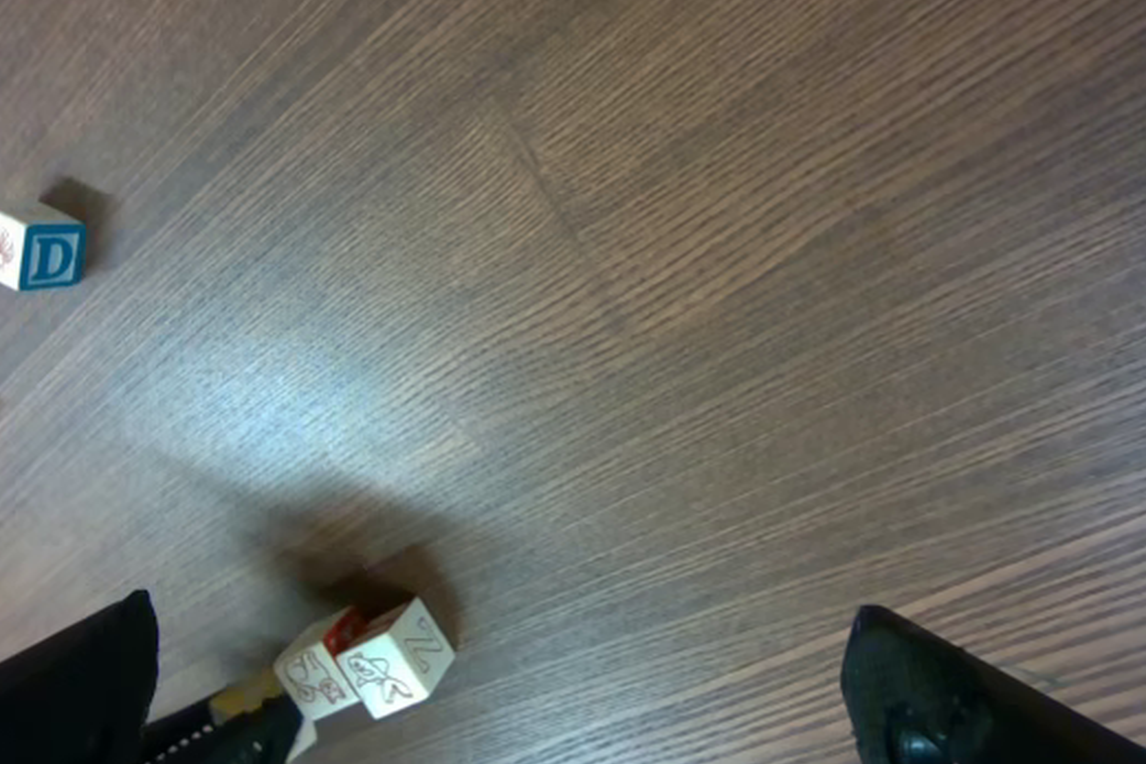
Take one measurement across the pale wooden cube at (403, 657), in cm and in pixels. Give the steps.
Physical span ≈ 4.0 cm
Edges: (354, 689), (441, 633)
Apparent span = √((441 − 354)² + (689 − 633)²) = 103 px
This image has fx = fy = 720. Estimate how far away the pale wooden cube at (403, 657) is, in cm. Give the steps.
Distance from the camera = focal length × physical span / apparent span = 720 × 4.0 / 103 = 28.0 cm
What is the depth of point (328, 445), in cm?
29.9
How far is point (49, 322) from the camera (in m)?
0.336
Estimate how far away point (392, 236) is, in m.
0.271
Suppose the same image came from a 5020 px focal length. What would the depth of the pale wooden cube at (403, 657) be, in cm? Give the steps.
Distance from the camera = focal length × physical span / apparent span = 5020 × 4.0 / 103 = 195.0 cm
